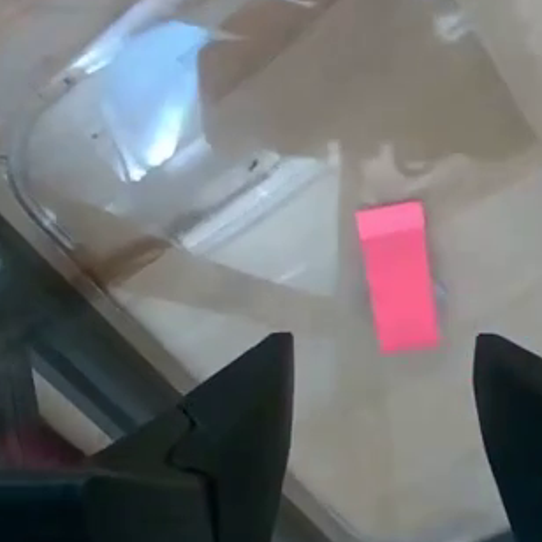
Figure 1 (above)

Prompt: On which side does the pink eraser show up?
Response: Right.

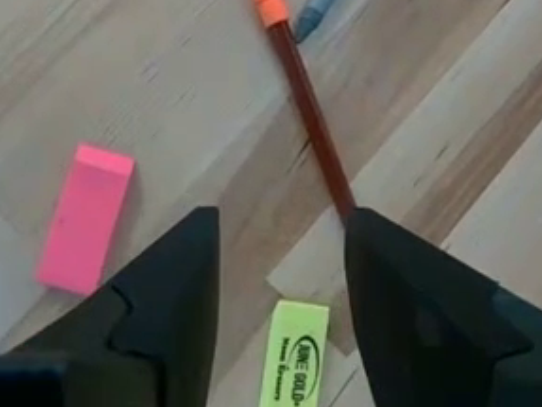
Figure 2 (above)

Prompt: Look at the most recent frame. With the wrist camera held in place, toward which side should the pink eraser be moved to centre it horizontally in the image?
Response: Right.

